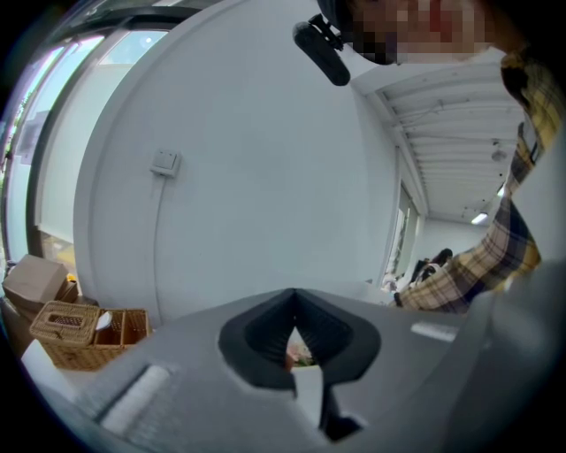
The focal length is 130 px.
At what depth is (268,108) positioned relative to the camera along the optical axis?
47.9 centimetres

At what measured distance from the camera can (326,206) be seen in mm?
743

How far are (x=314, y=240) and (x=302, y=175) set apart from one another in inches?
13.74

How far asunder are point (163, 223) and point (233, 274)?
0.328 m

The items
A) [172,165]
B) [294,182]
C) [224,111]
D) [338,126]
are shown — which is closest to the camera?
[172,165]

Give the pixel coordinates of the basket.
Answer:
[76, 333]

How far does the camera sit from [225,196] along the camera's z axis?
1.508 ft

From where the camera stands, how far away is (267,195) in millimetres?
545

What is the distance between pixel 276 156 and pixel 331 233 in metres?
0.537

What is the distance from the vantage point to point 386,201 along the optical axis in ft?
4.229

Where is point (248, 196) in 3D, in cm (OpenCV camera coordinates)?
(-15.2, -11.4, 50.3)

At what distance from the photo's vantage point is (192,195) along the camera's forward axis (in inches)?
15.63

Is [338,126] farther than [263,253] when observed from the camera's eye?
Yes

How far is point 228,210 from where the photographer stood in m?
0.471

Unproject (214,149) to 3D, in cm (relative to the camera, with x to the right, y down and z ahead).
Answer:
(-26.2, -27.9, 40.9)

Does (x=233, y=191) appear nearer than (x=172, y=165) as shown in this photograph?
No

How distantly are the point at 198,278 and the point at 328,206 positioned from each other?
2.392 ft

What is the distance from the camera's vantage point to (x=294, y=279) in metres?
0.684
